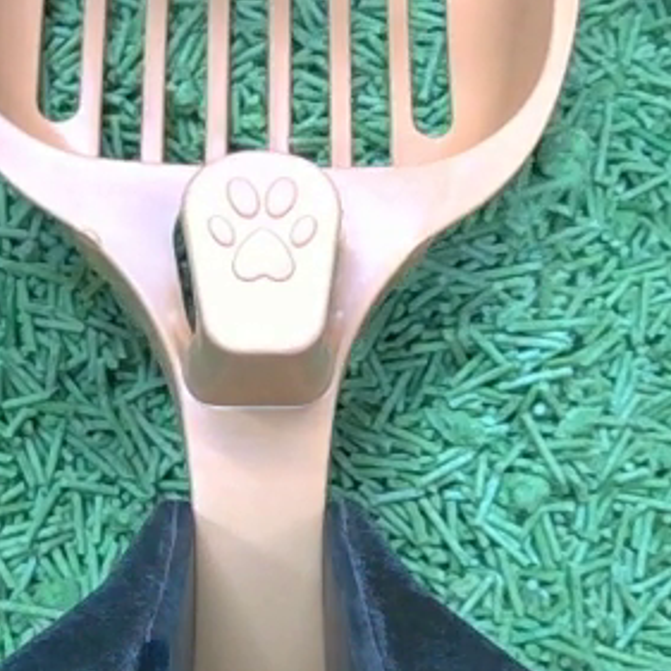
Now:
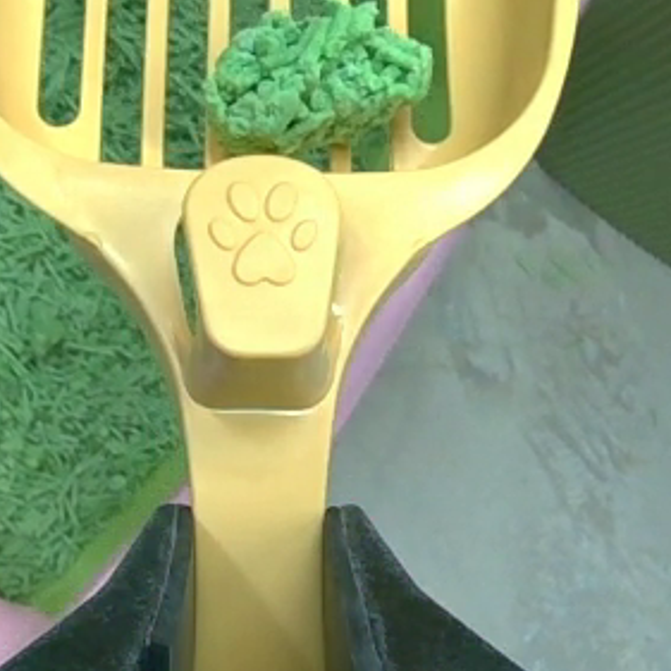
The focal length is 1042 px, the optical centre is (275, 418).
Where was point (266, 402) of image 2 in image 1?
moved
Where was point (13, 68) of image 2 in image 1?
moved
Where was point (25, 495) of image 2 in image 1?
out of view
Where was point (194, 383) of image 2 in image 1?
moved
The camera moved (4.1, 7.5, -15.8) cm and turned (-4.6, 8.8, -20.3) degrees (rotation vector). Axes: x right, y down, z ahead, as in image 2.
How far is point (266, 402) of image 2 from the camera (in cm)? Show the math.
Same point in image 1: it moved, so can't triangulate
Depth ≈ 13.7 cm
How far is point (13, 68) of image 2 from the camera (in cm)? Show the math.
Same point in image 1: it moved, so can't triangulate
Depth ≈ 16.6 cm
